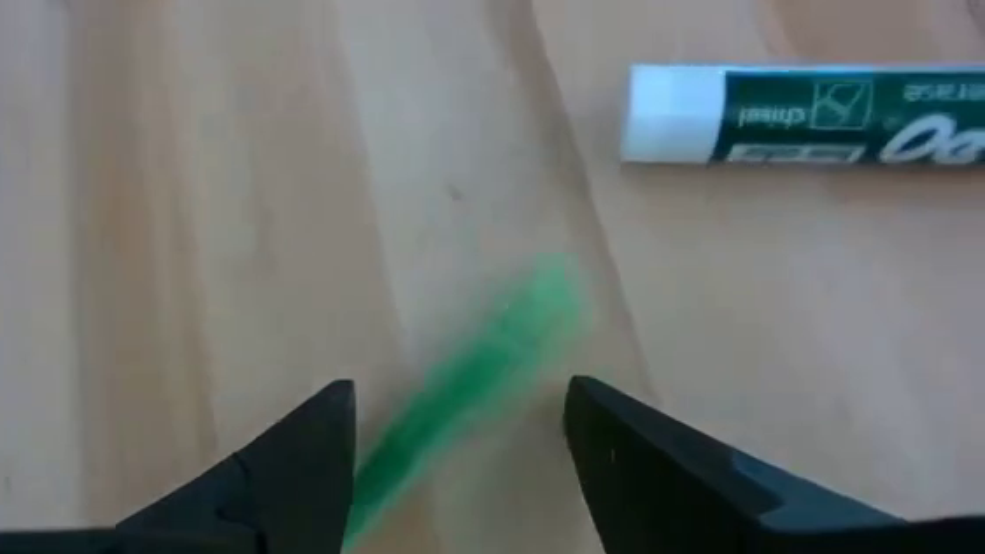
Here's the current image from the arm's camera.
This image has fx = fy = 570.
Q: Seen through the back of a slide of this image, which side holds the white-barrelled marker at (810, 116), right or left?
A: Left
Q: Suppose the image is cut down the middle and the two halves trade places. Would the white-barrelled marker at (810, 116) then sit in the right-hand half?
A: No
